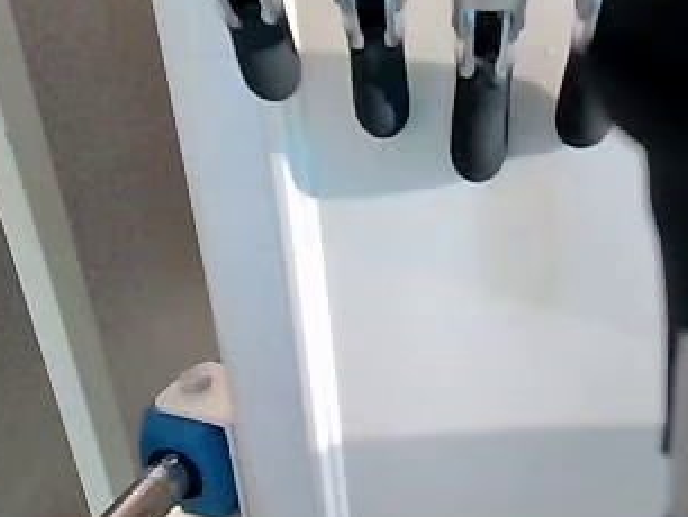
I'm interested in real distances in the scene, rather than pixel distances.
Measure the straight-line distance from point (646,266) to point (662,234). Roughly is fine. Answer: Roughly 10cm in a straight line.
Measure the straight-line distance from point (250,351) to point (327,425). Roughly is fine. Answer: Roughly 5cm in a straight line.
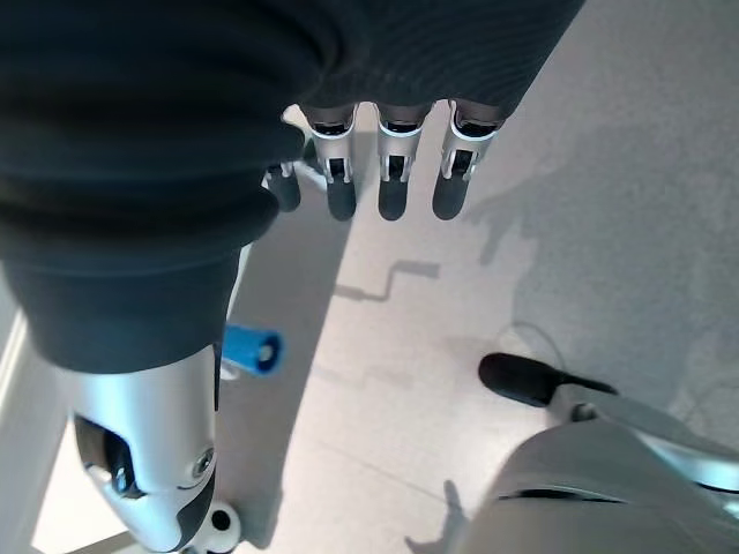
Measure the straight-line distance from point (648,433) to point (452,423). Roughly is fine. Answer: Roughly 38cm in a straight line.
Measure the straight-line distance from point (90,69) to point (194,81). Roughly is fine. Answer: Roughly 1cm in a straight line.
